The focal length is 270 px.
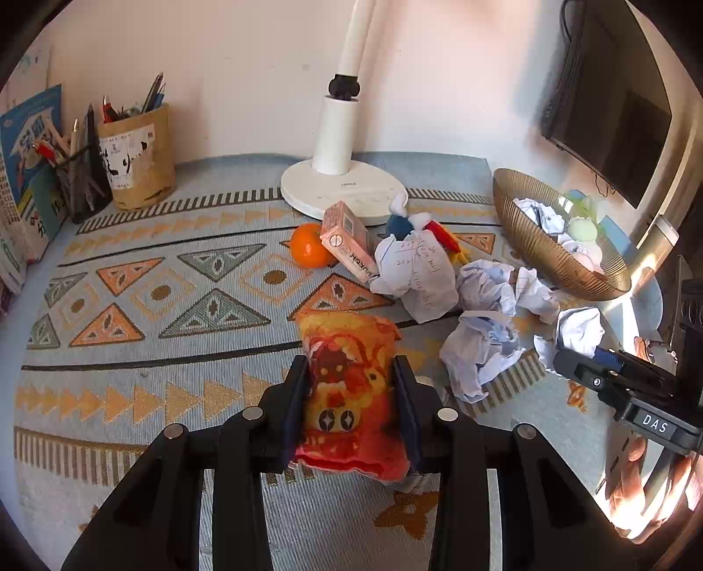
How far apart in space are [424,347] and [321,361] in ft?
0.37

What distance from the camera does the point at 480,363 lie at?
5.87 inches

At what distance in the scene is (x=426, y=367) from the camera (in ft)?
0.60

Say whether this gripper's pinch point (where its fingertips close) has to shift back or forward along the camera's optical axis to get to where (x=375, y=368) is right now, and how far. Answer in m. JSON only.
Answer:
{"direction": "back", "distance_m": 0.028}

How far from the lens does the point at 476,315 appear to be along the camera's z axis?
16.5 cm

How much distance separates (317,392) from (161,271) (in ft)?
0.63

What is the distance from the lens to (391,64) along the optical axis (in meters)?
0.28

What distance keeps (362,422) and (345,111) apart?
11.90 inches

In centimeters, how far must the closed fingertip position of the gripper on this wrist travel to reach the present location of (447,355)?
7.8

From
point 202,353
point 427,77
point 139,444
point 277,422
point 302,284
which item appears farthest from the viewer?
point 427,77

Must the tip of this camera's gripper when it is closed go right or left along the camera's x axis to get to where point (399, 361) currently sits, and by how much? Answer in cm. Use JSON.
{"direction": "right", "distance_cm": 2.2}

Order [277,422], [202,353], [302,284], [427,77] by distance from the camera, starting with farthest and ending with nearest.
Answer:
[427,77] → [302,284] → [202,353] → [277,422]

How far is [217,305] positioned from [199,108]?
0.28m

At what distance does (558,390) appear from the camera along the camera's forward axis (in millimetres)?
182

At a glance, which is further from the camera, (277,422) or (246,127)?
(246,127)

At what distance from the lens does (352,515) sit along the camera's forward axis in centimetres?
11.1

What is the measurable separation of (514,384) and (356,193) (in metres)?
0.25

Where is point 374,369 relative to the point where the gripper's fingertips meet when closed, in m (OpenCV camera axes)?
(0.010, -0.005, -0.029)

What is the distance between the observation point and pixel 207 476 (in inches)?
4.32

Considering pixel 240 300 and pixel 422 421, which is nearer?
pixel 422 421

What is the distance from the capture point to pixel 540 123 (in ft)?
1.28

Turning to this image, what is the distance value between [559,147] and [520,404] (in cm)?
47.4

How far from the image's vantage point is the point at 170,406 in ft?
0.43

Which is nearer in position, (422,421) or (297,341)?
(422,421)

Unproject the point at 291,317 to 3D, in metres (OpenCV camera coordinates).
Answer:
(-0.041, 0.018, 0.192)

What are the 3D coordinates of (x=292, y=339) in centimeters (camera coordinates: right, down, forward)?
(-3.8, 3.2, 18.1)

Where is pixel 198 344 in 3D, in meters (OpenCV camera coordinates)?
(-0.103, 0.035, 0.164)
